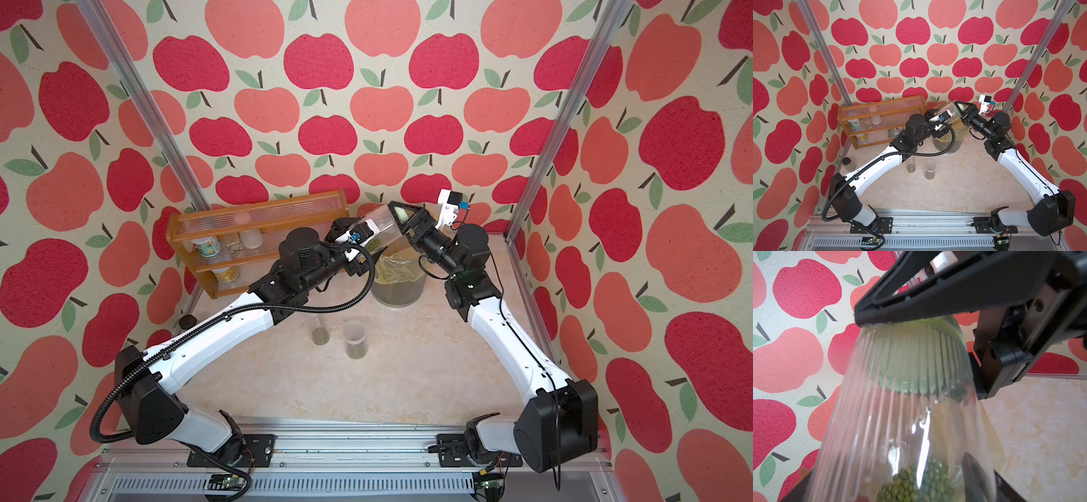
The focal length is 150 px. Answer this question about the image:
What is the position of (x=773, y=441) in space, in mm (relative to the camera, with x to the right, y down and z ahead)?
(-372, 156, 344)

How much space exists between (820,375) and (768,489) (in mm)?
289

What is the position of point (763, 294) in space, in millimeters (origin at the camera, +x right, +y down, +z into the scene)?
(-398, -195, 331)

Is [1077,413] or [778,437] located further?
[1077,413]

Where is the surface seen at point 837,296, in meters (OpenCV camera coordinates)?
(-0.271, -0.245, 0.454)

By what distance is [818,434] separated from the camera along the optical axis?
0.416 metres

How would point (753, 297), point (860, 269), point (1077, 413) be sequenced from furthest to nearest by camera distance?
point (860, 269), point (1077, 413), point (753, 297)

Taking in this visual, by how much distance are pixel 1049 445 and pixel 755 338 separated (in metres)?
0.771

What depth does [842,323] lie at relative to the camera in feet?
1.539

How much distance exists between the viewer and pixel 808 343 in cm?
40.1

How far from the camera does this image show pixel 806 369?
398mm

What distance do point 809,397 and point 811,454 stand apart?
154 millimetres

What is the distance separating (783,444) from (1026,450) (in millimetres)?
634

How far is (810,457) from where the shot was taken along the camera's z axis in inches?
15.82

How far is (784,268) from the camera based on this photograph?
0.358 metres

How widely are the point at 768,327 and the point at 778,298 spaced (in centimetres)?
7.7

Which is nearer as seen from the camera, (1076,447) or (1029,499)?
(1029,499)

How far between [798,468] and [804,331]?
0.359 m

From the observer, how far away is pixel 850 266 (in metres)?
0.480

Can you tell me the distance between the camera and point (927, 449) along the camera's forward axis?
0.065 meters

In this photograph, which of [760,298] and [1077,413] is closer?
[760,298]

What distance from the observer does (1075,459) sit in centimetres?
38.2

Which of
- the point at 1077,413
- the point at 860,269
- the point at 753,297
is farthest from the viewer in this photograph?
the point at 860,269
